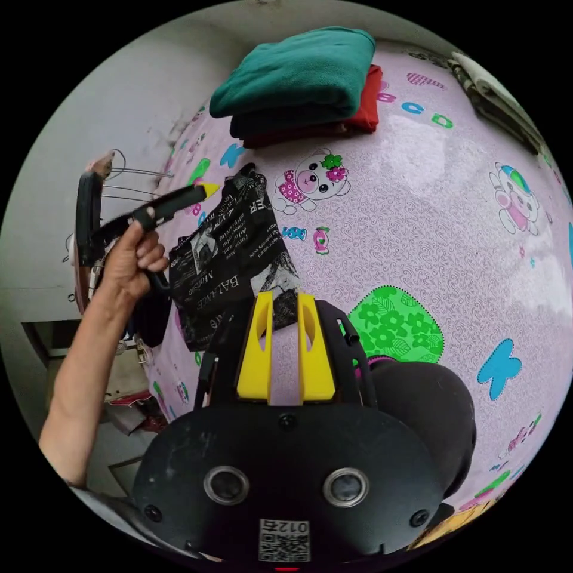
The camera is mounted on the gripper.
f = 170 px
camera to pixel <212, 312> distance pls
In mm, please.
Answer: roughly 389 millimetres
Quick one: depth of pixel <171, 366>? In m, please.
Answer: roughly 0.595 metres
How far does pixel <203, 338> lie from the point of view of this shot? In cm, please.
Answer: roughly 42.0 centimetres
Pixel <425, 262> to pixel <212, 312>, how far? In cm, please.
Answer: roughly 43.9 centimetres
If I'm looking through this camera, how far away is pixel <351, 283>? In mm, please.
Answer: roughly 242 millimetres
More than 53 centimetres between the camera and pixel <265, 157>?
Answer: no
